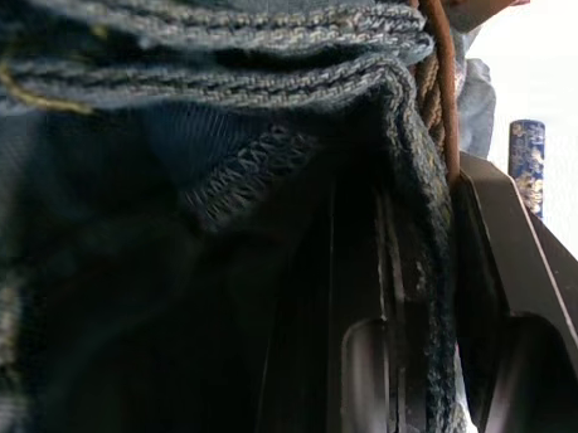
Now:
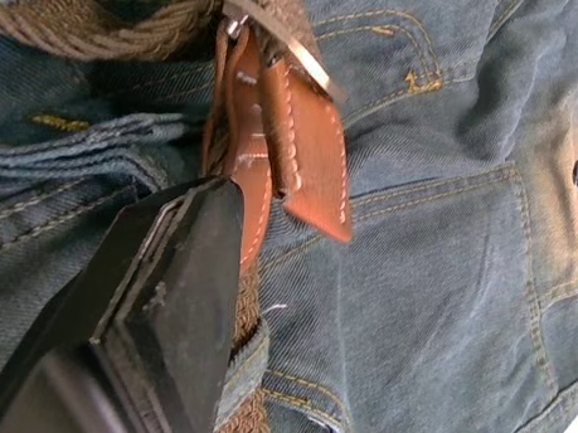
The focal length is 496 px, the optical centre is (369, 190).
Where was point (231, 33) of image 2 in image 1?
moved
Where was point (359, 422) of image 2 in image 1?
out of view
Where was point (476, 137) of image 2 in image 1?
hidden
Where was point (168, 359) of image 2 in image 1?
on the gripper
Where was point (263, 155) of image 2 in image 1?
moved
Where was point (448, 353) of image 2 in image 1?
out of view
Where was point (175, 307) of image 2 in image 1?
on the gripper
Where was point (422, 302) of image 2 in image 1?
out of view
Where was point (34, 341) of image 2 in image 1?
on the gripper
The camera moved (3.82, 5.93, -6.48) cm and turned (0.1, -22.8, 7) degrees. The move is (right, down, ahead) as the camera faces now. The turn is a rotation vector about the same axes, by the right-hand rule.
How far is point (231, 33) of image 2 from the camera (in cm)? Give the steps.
Match in image 1: it moved, so can't triangulate
Depth by eye ≈ 11.1 cm
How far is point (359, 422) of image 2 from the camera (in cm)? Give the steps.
Match in image 1: out of view, so can't triangulate
Depth by eye ≈ 19.2 cm
